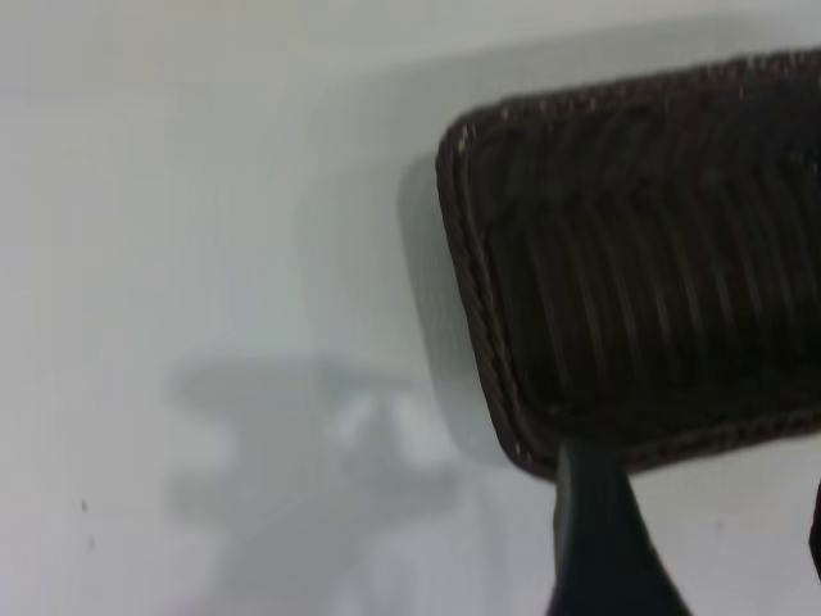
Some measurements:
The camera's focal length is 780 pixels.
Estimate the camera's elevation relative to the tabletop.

about 18.6 inches

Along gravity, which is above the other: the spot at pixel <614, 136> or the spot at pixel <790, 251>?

the spot at pixel <614, 136>

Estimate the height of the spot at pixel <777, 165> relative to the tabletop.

about 0.9 inches

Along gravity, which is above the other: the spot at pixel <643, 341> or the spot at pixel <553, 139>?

the spot at pixel <553, 139>

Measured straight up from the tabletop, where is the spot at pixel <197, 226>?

about 0.0 inches

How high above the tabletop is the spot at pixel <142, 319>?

about 0.0 inches

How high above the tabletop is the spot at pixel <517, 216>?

about 0.7 inches

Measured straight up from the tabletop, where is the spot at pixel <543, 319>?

about 0.7 inches

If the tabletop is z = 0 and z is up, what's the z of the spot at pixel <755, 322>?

about 0.9 inches

